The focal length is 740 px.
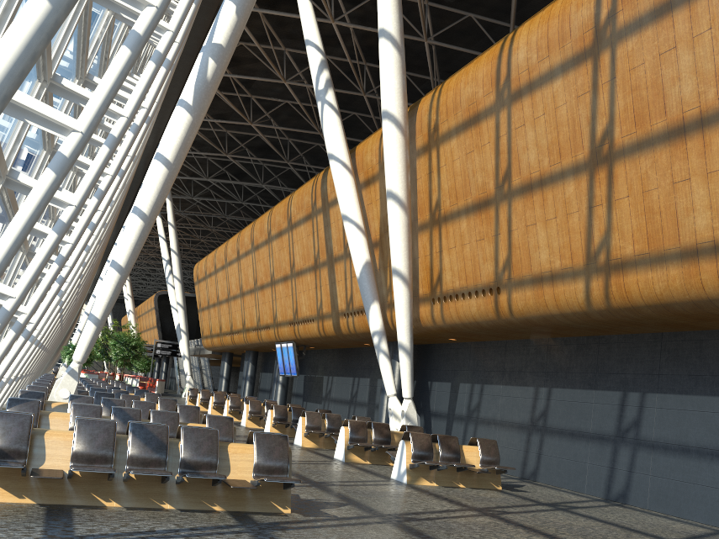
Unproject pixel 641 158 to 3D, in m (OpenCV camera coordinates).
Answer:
(3.97, -1.55, 10.54)

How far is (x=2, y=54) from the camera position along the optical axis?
110 inches

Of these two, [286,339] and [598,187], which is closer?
[598,187]

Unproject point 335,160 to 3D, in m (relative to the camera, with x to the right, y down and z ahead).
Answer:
(-0.63, -2.81, 19.71)

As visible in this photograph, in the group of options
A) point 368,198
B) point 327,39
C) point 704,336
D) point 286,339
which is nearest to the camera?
point 704,336

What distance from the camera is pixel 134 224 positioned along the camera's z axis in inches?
586

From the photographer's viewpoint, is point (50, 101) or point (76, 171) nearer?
point (50, 101)

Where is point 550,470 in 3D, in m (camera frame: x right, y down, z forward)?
(3.88, 4.07, 14.64)

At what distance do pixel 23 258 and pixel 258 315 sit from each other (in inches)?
736

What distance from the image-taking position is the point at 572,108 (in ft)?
38.9

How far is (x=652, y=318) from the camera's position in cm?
1110

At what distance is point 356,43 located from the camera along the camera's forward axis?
3477cm

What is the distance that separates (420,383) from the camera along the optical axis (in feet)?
68.2

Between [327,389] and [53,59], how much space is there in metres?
21.0

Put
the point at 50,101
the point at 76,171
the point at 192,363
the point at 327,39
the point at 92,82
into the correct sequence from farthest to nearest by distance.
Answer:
the point at 192,363 → the point at 327,39 → the point at 76,171 → the point at 92,82 → the point at 50,101

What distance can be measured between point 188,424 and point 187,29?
5840mm

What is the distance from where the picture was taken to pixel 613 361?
44.4 feet

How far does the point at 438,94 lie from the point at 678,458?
342 inches

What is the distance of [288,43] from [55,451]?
1220 inches

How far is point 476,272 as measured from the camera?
14.8 m

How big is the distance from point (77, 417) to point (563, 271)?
7907mm

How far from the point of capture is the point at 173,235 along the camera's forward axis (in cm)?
4657

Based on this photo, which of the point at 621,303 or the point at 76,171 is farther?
the point at 76,171
